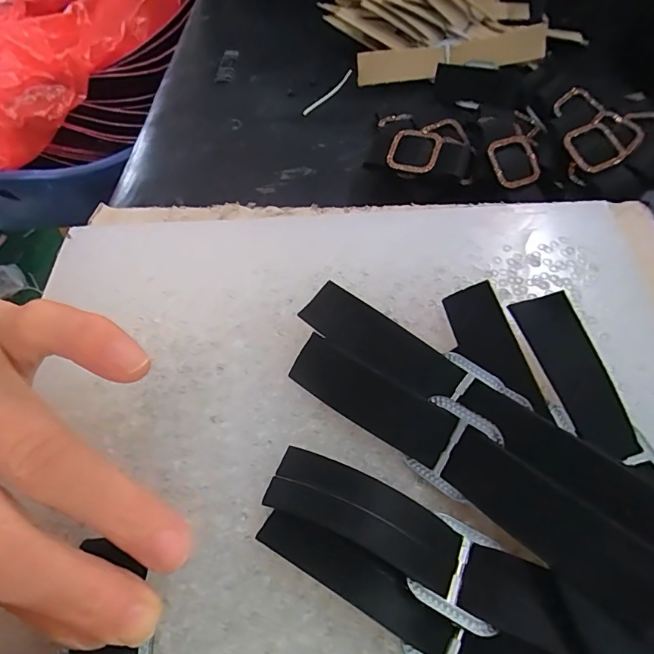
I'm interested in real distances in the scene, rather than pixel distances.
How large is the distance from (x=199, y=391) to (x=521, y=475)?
0.114 metres

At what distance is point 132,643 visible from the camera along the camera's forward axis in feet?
0.405

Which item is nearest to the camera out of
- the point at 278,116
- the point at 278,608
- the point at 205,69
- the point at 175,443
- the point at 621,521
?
the point at 621,521

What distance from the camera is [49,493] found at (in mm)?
115

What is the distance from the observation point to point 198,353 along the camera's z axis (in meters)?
0.179

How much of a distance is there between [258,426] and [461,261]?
11.0 cm

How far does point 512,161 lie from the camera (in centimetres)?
26.0

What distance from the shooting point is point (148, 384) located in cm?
17.3

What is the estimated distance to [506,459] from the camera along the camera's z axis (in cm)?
13.1

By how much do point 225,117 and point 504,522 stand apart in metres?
0.324

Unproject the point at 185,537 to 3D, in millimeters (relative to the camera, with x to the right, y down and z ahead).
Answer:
(-40, 60, 128)

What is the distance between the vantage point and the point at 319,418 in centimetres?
16.2

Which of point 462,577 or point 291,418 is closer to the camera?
point 462,577

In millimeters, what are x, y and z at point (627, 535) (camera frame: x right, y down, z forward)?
(74, 52, 111)

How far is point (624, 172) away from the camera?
0.251 metres

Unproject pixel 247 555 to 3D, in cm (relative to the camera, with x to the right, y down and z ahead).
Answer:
(-2.5, 7.2, 14.1)

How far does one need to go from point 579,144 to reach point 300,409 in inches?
8.83

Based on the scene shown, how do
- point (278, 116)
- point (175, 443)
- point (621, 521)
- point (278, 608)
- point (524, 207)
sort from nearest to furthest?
point (621, 521)
point (278, 608)
point (175, 443)
point (524, 207)
point (278, 116)

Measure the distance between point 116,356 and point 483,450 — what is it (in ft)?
0.352

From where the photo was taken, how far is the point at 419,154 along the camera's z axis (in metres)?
0.262

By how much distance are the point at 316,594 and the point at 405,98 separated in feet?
1.028

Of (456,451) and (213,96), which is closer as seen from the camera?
(456,451)

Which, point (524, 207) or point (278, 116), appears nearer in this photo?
point (524, 207)
